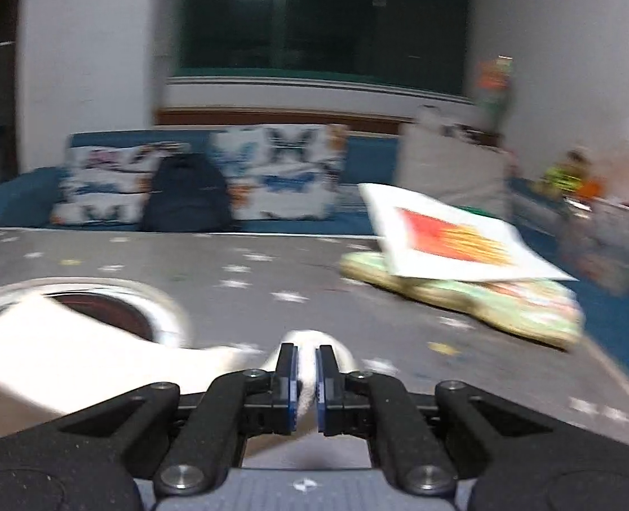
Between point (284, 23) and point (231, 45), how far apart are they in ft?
1.26

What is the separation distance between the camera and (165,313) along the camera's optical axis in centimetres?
44.0

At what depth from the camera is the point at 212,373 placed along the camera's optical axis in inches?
12.69

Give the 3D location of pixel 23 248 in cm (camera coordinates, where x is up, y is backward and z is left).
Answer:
(1.1, -56.4, 47.0)

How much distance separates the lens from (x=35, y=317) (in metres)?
0.38

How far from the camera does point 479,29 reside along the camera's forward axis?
2.50 metres

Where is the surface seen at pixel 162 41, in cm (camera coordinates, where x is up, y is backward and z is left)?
(124.1, -210.1, 87.5)

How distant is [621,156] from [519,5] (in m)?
1.25

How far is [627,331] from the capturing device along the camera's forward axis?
0.99 metres

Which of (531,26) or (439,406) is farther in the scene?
(531,26)

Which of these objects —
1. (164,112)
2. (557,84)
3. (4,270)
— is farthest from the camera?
(164,112)

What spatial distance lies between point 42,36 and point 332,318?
7.519 ft

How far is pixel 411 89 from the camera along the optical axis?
2613mm

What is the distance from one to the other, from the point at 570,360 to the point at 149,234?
633 millimetres

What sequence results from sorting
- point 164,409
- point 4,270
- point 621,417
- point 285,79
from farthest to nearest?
point 285,79, point 4,270, point 621,417, point 164,409

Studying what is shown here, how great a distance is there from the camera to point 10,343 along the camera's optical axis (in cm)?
33.4

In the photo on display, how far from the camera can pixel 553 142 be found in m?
1.89

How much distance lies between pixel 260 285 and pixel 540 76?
2202 millimetres

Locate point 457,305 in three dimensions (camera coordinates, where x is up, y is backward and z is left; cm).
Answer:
(-5.8, -47.2, -16.9)

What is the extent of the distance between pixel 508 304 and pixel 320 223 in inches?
55.19

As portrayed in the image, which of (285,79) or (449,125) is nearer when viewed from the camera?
(449,125)

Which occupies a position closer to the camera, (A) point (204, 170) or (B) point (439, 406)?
(B) point (439, 406)

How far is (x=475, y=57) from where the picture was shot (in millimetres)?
2595
